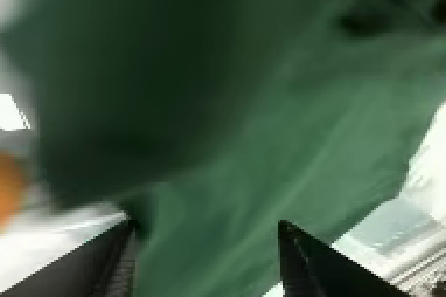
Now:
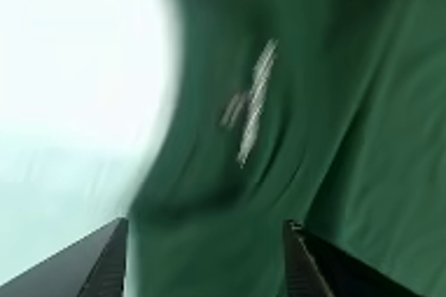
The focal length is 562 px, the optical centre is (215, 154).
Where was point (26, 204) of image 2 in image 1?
out of view
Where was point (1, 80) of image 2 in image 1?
out of view
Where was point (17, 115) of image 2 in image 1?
out of view
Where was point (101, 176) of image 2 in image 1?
out of view
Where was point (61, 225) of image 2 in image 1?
out of view
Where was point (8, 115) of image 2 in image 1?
out of view
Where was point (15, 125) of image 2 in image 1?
out of view
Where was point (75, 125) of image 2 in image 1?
out of view
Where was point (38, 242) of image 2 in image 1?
out of view
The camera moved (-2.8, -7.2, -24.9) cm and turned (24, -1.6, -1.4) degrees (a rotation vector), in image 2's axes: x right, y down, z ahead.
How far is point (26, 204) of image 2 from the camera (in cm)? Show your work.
Same point in image 1: out of view, so can't triangulate
Estimated depth ≈ 26.4 cm
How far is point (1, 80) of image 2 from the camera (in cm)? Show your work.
Same point in image 1: out of view, so can't triangulate
Estimated depth ≈ 24.4 cm
